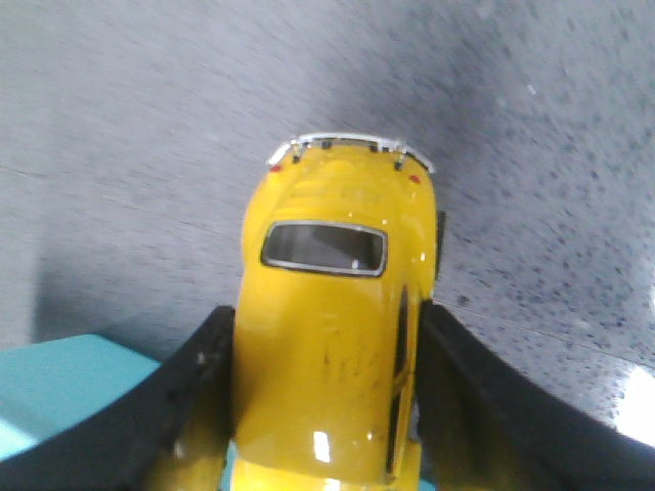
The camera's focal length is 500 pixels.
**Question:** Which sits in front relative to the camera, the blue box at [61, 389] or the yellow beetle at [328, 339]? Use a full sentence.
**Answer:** The nearer to the camera, of the blue box at [61, 389] and the yellow beetle at [328, 339], is the yellow beetle.

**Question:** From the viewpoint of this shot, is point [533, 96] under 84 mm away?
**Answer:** No

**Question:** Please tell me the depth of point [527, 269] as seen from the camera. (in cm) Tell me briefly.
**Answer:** The z-distance from the camera to point [527, 269] is 20.5 cm.

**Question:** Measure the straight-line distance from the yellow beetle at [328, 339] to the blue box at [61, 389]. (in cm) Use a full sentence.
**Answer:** distance from the yellow beetle at [328, 339] to the blue box at [61, 389] is roughly 19.3 cm

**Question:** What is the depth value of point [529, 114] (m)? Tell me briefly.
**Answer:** Point [529, 114] has a depth from the camera of 0.201 m.

